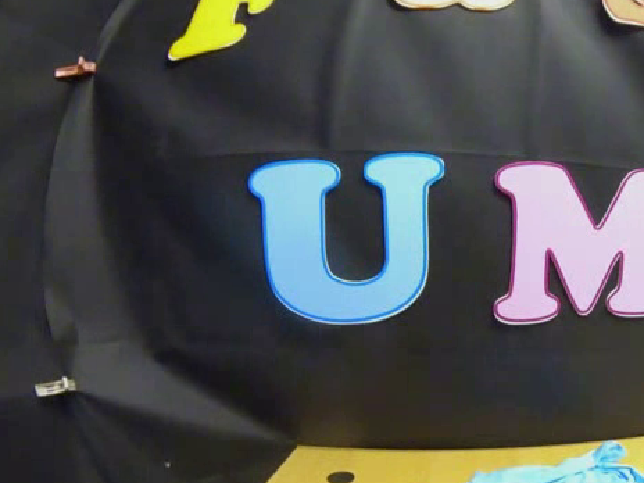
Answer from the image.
The camera is separated from the point at x=426, y=318 by 0.734 m.
The z-distance from the camera to the point at x=450, y=285 is 0.721 m.
Relative to the camera, the point at x=317, y=260 sits at a depth of 0.771 m.
